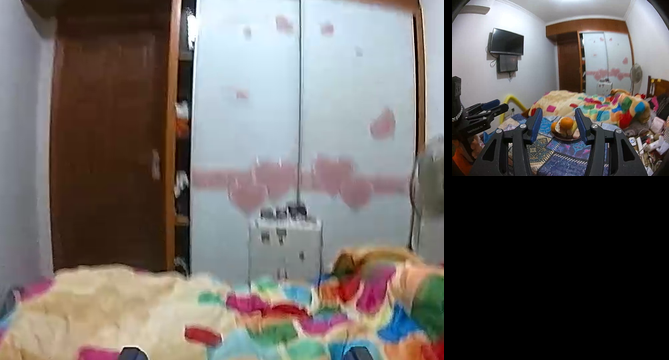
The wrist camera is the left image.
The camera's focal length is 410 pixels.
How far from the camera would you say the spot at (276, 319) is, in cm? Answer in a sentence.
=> From the lens, the spot at (276, 319) is about 96.6 cm away.
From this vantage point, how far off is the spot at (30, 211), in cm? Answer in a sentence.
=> The z-distance from the camera to the spot at (30, 211) is 263.5 cm.
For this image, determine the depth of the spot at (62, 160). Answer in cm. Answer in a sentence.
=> In camera coordinates, the spot at (62, 160) has a depth of 278.5 cm.
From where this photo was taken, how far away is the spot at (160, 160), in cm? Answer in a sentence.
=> In this image, the depth of the spot at (160, 160) is roughly 281.5 cm.
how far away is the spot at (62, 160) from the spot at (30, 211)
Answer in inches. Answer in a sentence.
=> In the real scene, the spot at (30, 211) and the spot at (62, 160) are separated by 16.7 in, point to point.
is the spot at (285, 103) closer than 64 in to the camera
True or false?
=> false
